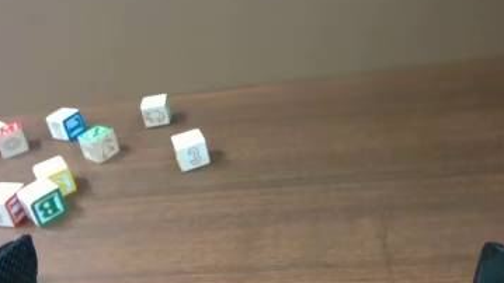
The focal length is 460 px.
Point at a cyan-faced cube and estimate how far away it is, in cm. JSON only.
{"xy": [98, 145], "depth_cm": 50.9}
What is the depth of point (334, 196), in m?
0.405
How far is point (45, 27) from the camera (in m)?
0.620
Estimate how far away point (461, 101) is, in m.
0.526
